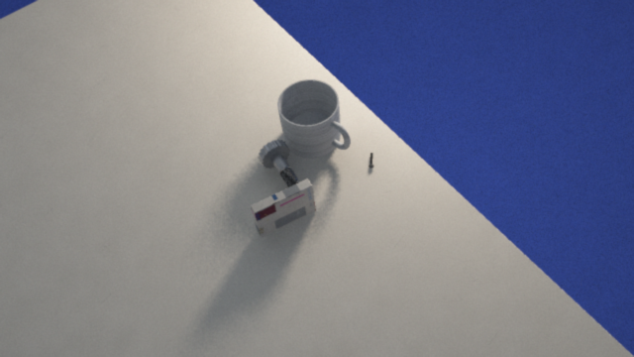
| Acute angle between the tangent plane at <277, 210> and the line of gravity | 0° |
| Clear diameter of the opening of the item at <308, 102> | 3.4 inches |
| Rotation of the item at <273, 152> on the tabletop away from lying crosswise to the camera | 61° |
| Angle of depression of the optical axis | 55° |
